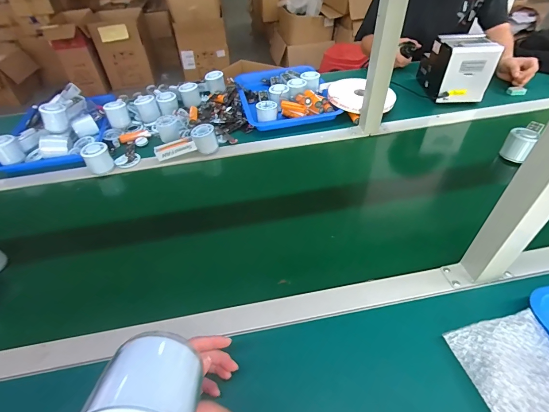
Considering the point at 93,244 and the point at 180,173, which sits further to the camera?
the point at 180,173

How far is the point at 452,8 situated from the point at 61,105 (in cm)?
131.0

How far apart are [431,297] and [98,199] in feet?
2.462

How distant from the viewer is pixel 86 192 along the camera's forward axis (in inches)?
29.37

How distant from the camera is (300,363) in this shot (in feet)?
1.416

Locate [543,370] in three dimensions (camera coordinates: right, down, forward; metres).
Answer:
(0.318, 0.195, 0.378)

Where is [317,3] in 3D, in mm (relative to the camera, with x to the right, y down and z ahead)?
(324, -1552, 2399)

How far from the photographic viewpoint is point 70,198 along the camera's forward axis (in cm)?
74.9

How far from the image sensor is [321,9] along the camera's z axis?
240.8 cm

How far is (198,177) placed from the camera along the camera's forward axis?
806 millimetres

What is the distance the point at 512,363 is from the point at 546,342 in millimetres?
61

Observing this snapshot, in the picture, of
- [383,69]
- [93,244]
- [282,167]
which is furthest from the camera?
[282,167]

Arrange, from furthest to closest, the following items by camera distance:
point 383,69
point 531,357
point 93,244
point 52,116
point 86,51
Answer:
1. point 86,51
2. point 52,116
3. point 383,69
4. point 93,244
5. point 531,357

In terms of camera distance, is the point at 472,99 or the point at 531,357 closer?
the point at 531,357

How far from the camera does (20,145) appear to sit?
2.425 ft

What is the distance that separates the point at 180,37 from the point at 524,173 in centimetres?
274.3

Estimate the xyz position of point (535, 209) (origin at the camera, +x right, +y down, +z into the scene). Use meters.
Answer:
(0.303, 0.004, 0.373)

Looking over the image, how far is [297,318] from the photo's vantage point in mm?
458

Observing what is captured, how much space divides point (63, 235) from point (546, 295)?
32.16 inches

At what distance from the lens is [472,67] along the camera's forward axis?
2.669 feet

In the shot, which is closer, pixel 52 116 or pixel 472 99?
pixel 52 116

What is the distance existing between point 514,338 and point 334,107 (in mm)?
628

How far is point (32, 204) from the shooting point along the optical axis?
75.7 cm
